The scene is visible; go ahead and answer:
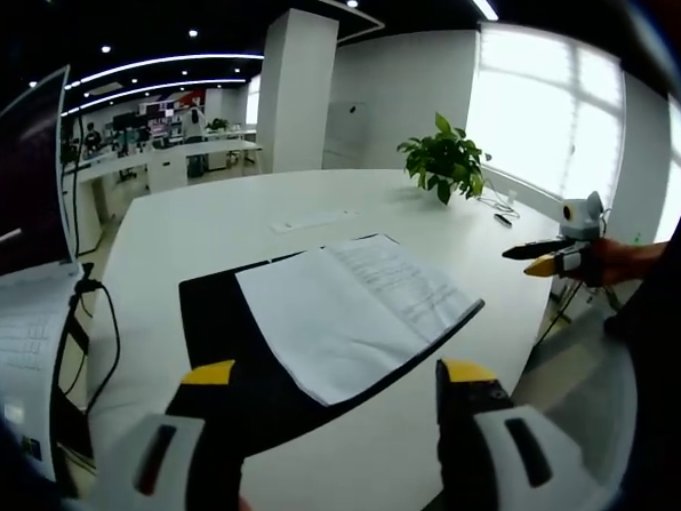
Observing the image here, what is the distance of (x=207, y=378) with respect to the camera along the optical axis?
0.260 feet

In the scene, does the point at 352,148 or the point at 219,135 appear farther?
the point at 219,135

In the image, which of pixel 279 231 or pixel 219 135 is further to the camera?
pixel 219 135

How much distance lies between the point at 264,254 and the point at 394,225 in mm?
390

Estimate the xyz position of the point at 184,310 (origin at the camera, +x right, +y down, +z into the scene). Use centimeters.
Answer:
(-24.8, 8.8, 31.9)

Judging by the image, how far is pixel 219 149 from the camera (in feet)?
6.718

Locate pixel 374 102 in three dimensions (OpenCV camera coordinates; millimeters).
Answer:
(475, -2126, 2843)

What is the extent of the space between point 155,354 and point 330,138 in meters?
3.921

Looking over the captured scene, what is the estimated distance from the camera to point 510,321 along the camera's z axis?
0.372 metres

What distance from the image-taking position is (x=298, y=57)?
2114mm

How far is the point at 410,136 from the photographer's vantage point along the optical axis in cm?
262.2

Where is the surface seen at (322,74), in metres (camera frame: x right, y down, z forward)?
(-0.216, -2.273, 2.409)

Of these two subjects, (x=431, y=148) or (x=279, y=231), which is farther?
(x=431, y=148)

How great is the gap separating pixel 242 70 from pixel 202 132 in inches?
132.66

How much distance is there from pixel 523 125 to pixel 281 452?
9.120 feet

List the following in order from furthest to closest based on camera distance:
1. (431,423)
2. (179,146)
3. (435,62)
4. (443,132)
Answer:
(179,146), (435,62), (443,132), (431,423)

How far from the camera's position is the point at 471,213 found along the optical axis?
940mm

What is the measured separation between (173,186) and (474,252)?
2357 millimetres

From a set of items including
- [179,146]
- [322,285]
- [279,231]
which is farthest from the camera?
[179,146]

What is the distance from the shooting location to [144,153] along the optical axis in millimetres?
1930

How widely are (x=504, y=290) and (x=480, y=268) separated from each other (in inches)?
3.80

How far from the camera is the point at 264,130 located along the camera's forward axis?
8.782 feet

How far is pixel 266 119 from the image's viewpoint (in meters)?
2.571
